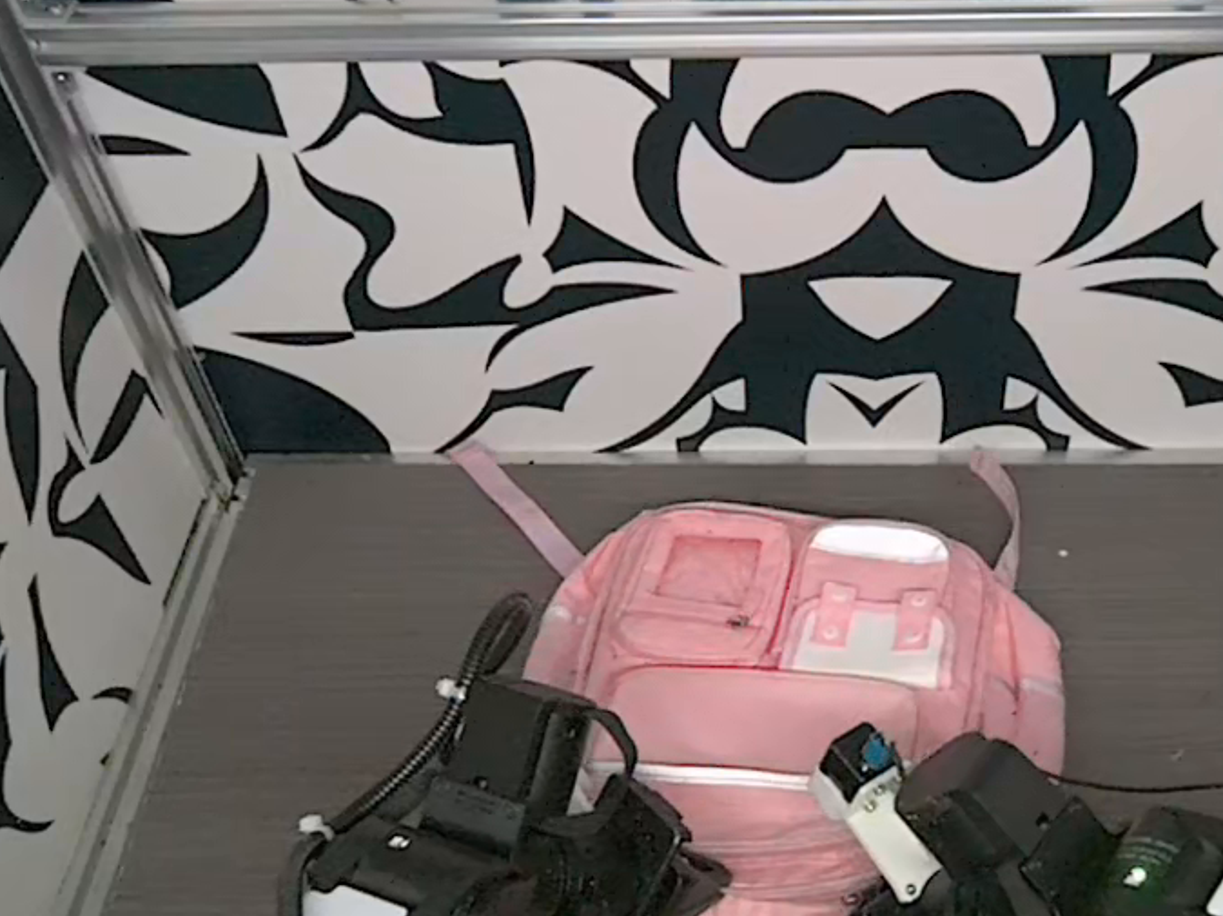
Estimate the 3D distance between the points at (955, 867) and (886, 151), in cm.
62.9
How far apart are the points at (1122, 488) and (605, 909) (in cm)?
72.6
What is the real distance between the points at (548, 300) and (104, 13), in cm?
37.3
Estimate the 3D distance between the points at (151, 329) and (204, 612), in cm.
24.0
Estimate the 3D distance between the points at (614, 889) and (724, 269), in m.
0.595
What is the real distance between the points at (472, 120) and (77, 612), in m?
0.470
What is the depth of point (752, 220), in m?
1.104
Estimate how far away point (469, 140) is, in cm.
103.9
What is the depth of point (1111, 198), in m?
1.103
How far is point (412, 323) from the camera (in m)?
1.183
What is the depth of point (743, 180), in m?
1.080
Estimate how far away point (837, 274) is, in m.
1.155
